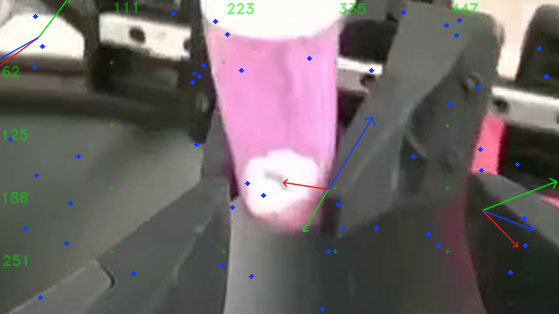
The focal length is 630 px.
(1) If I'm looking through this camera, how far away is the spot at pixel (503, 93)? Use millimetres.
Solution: 190 mm
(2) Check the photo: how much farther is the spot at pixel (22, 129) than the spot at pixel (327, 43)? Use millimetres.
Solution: 448 mm
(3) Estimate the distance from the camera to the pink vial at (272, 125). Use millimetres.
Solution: 115 mm
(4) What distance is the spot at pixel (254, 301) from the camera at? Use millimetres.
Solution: 411 mm
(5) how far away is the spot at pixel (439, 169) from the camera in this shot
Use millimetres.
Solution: 187 mm
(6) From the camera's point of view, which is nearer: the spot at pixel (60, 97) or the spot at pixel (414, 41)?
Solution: the spot at pixel (414, 41)
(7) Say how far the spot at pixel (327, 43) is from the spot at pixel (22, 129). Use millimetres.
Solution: 503 mm
